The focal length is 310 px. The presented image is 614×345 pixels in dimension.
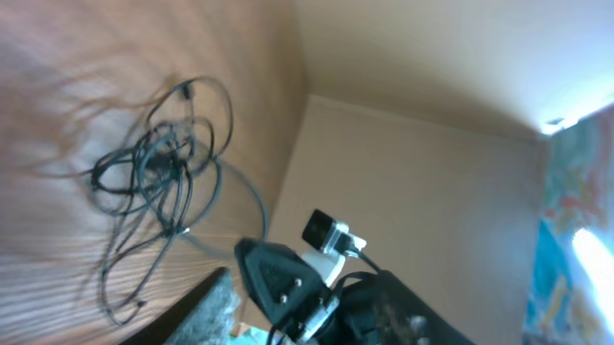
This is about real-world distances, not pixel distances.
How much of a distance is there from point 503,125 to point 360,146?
0.432 metres

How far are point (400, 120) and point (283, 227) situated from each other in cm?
51.8

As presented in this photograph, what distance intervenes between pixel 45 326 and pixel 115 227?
101 mm

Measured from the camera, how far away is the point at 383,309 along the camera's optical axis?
8.4 cm

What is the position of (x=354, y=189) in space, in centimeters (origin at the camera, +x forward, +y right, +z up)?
(99.4, 15.0, -5.1)

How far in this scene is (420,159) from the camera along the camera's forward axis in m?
0.985

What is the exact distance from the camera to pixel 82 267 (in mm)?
304

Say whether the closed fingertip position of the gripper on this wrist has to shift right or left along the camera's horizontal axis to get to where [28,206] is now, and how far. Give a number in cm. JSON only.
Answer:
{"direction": "left", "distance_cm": 21.4}

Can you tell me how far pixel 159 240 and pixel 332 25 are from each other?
1.897 ft

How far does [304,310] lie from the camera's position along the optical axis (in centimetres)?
30.6

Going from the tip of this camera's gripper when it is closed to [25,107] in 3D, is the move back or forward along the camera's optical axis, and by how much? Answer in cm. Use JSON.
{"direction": "forward", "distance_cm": 12.3}

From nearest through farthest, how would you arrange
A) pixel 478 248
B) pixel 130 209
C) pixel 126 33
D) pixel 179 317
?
pixel 179 317 → pixel 126 33 → pixel 130 209 → pixel 478 248

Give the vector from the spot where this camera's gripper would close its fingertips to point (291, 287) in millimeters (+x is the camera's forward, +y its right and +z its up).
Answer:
(208, -15, -77)

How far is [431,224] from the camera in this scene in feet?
3.093

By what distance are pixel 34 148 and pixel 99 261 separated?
145mm

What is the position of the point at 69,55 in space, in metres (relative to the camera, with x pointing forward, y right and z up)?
(0.238, -0.184, 0.092)

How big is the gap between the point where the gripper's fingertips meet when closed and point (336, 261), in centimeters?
25.8

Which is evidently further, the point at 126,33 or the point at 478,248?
the point at 478,248

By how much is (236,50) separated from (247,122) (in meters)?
0.150

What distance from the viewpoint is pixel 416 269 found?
92.4 centimetres

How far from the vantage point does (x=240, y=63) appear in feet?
1.693

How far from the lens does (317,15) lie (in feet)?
2.269

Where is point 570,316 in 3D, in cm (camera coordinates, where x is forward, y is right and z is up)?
(207.2, 176.9, -96.7)

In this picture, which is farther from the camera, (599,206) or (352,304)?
(599,206)

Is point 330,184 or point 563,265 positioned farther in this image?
point 563,265

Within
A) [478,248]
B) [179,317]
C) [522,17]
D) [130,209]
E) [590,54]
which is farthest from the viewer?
[478,248]

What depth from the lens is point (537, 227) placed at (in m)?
0.897
